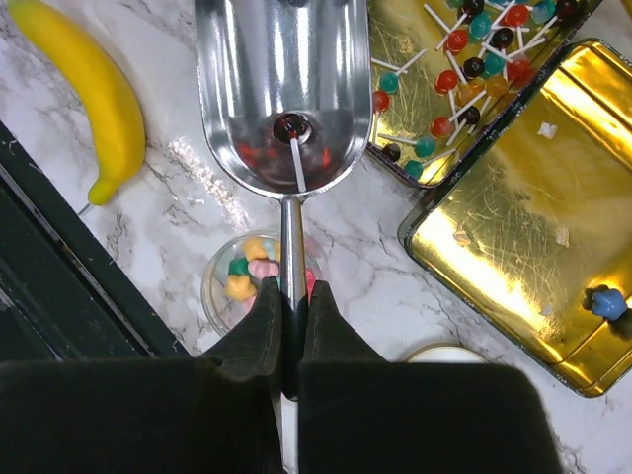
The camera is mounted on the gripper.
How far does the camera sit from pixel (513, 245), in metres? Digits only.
0.297

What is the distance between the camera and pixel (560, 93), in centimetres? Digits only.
27.7

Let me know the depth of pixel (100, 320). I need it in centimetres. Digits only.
34.0

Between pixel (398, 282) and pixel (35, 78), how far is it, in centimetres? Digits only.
33.9

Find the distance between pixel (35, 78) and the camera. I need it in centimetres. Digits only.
31.3

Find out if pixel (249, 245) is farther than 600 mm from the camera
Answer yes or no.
no

